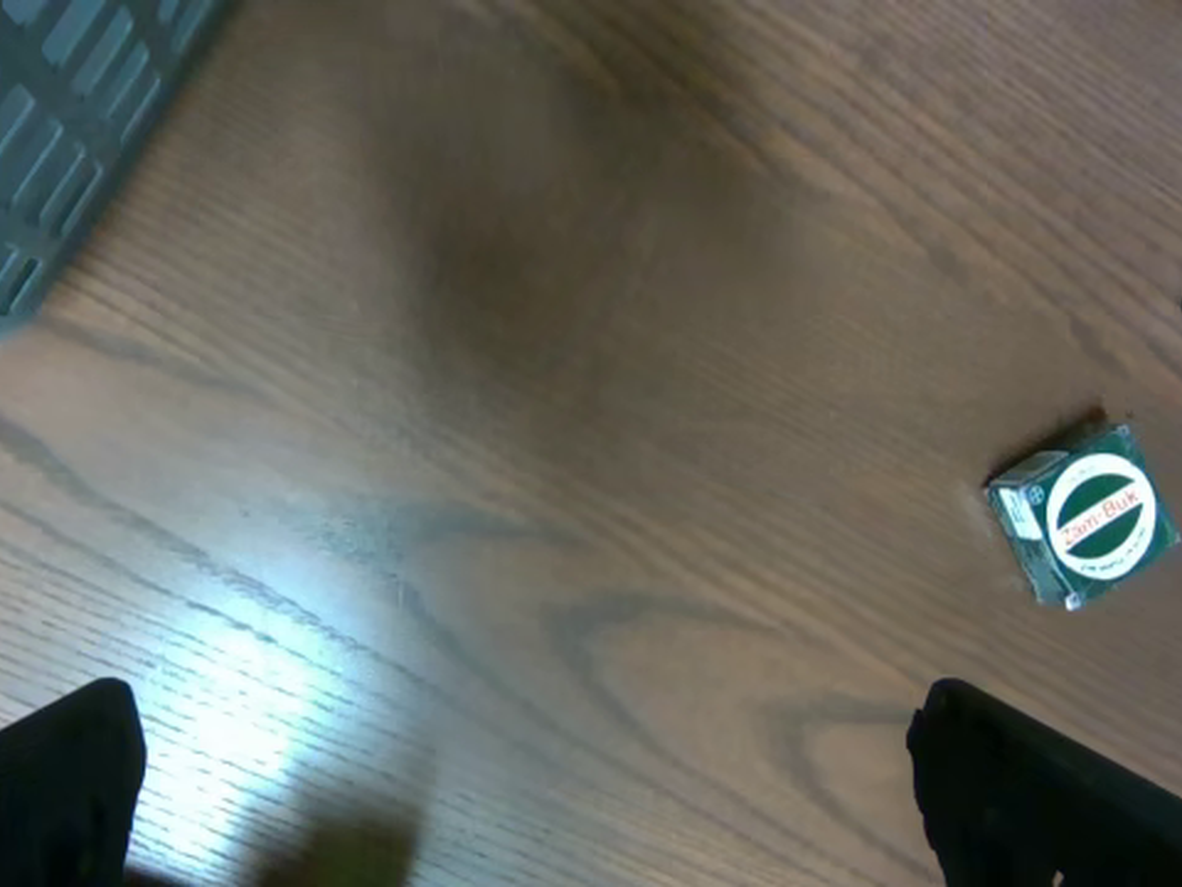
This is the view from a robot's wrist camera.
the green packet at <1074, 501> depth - 0.350 m
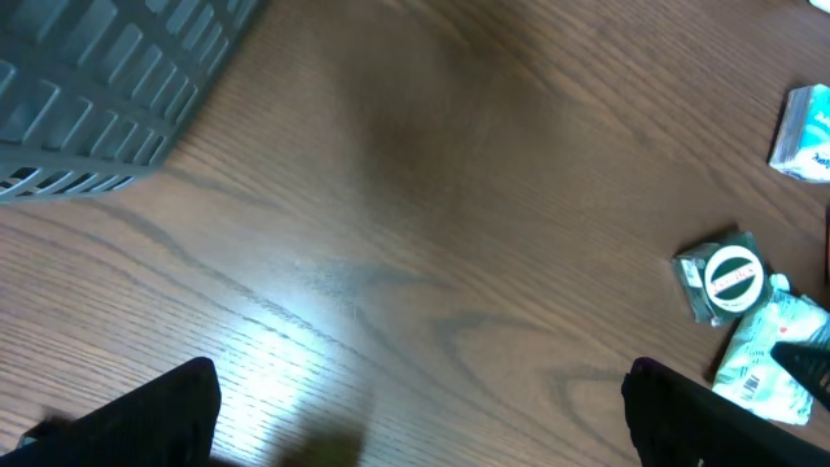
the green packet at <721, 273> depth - 0.352 m
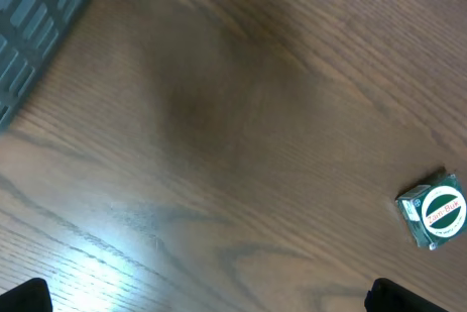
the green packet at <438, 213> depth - 0.352 m
